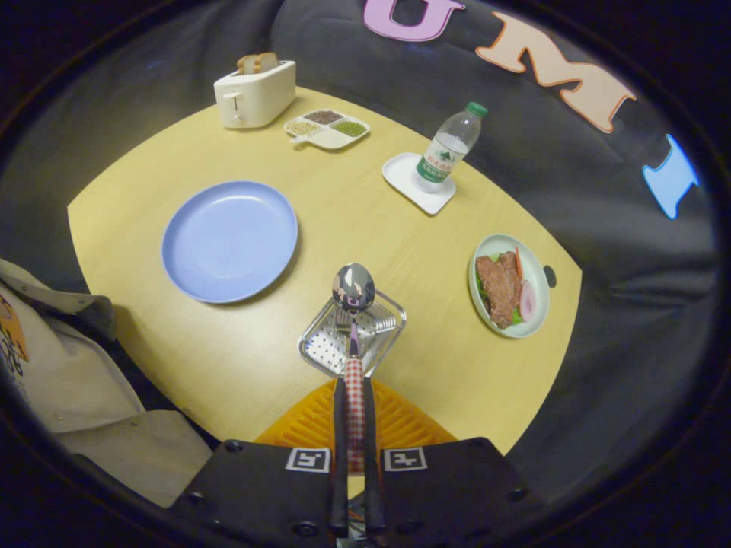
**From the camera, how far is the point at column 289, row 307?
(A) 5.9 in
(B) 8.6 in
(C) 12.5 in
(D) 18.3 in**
(C)

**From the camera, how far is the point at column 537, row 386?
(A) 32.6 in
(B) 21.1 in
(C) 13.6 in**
(C)

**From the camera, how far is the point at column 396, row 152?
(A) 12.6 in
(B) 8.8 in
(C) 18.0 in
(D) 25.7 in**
(C)

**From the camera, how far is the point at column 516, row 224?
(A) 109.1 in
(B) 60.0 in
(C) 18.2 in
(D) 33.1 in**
(C)

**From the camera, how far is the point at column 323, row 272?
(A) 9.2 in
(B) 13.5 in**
(B)

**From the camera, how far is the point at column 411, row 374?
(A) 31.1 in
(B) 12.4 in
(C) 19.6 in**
(B)

